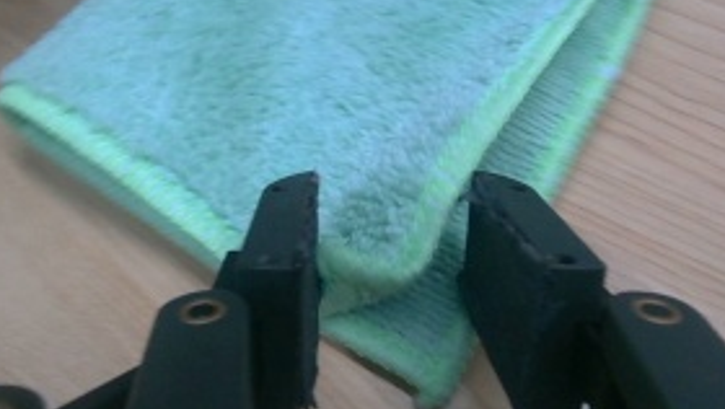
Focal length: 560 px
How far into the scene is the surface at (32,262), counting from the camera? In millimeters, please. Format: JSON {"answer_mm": 128}
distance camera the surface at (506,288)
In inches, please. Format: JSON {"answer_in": 3.2}
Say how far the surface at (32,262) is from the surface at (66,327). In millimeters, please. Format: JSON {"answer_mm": 20}
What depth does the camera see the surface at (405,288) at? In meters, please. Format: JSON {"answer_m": 0.098}
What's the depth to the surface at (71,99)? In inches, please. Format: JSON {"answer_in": 5.0}
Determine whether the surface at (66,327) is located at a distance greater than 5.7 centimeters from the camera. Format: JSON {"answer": true}
